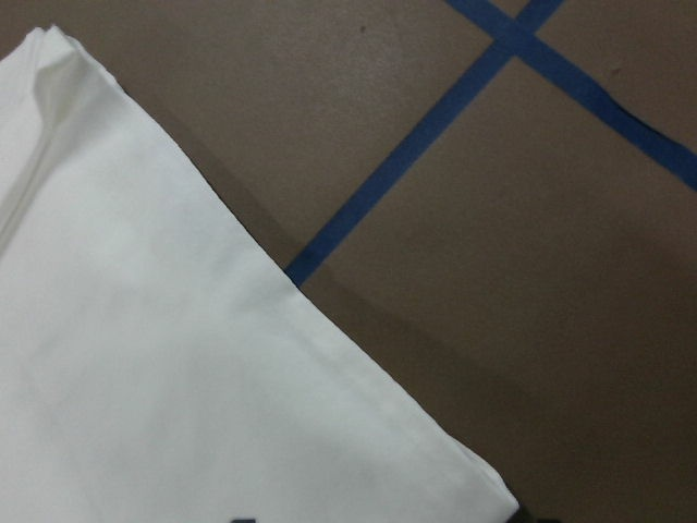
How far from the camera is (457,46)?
0.654ft

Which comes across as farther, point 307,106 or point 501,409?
point 307,106

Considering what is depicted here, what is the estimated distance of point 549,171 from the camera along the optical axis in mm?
185

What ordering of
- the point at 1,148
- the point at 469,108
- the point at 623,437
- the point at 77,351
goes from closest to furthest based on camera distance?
the point at 623,437
the point at 469,108
the point at 77,351
the point at 1,148

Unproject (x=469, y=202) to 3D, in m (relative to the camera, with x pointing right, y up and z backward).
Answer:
(0.046, 0.022, -0.192)

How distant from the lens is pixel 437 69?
20.1 centimetres

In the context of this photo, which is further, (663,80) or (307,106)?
(307,106)

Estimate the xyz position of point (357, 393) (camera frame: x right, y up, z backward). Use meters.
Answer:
(0.003, -0.051, -0.191)

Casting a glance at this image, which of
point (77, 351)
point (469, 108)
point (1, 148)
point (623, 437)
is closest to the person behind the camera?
point (623, 437)

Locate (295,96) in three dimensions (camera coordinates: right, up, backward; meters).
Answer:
(-0.023, 0.071, -0.217)

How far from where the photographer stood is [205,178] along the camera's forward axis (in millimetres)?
227

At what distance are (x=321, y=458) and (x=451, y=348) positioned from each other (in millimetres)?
64

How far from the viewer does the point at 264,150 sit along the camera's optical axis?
219 mm

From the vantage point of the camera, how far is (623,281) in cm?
17.4

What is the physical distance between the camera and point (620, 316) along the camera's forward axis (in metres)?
0.174

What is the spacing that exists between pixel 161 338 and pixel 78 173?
0.094 m

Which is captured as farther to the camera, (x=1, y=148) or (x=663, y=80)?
(x=1, y=148)

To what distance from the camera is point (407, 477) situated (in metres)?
0.181

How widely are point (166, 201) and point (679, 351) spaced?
8.22 inches

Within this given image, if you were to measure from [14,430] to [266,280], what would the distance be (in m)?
0.149

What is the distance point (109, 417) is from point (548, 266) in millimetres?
193

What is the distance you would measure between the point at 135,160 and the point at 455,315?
161 mm

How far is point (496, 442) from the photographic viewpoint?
18.1cm
